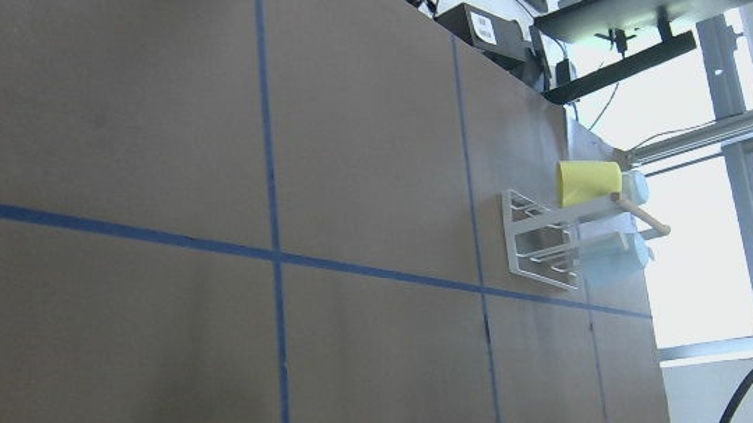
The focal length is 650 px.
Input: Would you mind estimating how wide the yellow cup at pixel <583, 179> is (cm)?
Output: 5.7 cm
